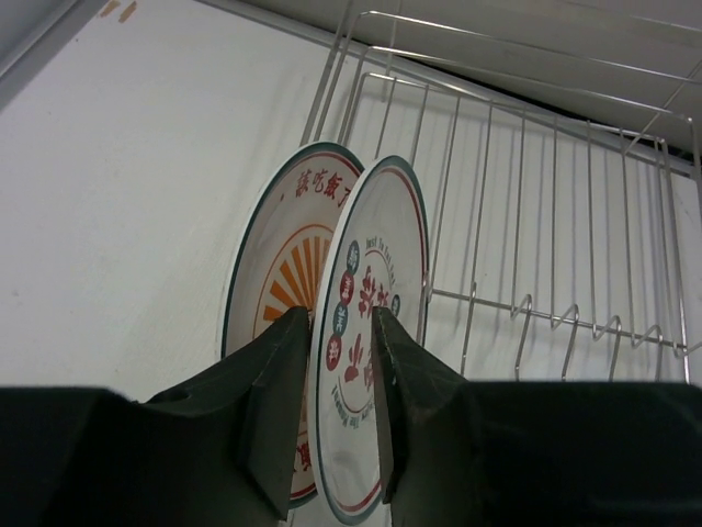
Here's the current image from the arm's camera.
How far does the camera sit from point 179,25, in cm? 41.5 cm
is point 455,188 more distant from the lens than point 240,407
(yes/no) yes
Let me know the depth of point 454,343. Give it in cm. 31.8 cm
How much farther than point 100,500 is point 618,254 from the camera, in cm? 32.0 cm
